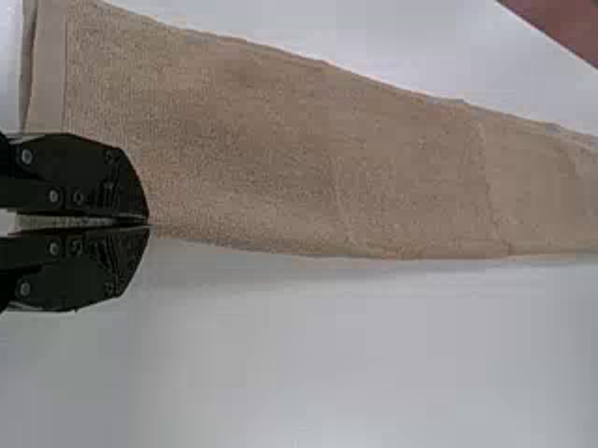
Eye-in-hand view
(1) Which is the far one, the towel located at column 290, row 148 or the spot at pixel column 539, row 172? Answer in a sentence.
Solution: Of the towel located at column 290, row 148 and the spot at pixel column 539, row 172, the more distant from the viewpoint is the spot at pixel column 539, row 172.
(2) What's the z-distance of the spot at pixel column 569, row 372 from the camera? Answer in a sentence.
Solution: The spot at pixel column 569, row 372 lies at roughly 0.434 metres from the camera.
(3) how far away is the spot at pixel column 169, row 398 from the camera in this shot
Answer in a sentence.
Solution: The range from the camera to the spot at pixel column 169, row 398 is 0.221 metres.
(4) In terms of distance from the camera, by what margin does the spot at pixel column 443, row 406 exceed the spot at pixel column 163, row 73? Answer in a sentence.
Solution: Relative to the camera, the spot at pixel column 443, row 406 is deeper than the spot at pixel column 163, row 73 by 0.078 metres.
(5) Does the gap between the lens and the spot at pixel column 316, row 426 exceed 0.13 metres? Reply YES or NO.
Solution: YES.
(6) How far is the spot at pixel column 176, row 159 from me, looking through this camera? Answer in a sentence.
Solution: The camera sees the spot at pixel column 176, row 159 at a depth of 0.244 metres.
